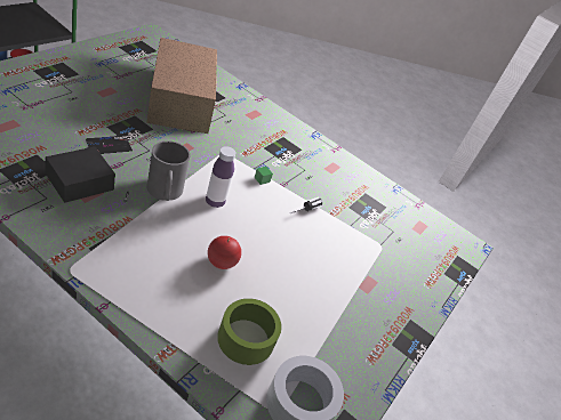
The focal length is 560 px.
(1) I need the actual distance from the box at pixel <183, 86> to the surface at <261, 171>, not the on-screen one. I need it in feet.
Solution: Close to 0.9 feet.
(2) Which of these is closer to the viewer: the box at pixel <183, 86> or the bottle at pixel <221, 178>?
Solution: the bottle
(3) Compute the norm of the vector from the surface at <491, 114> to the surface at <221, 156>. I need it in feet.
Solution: ~6.1 feet
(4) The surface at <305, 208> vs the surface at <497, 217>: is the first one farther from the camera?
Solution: No.
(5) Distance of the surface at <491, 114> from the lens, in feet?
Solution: Roughly 8.3 feet from the viewpoint.
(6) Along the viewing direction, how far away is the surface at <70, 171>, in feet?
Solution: That's 3.4 feet.
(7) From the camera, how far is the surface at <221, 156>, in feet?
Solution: About 3.5 feet from the camera.
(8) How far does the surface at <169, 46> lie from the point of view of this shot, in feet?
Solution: 4.5 feet from the camera.
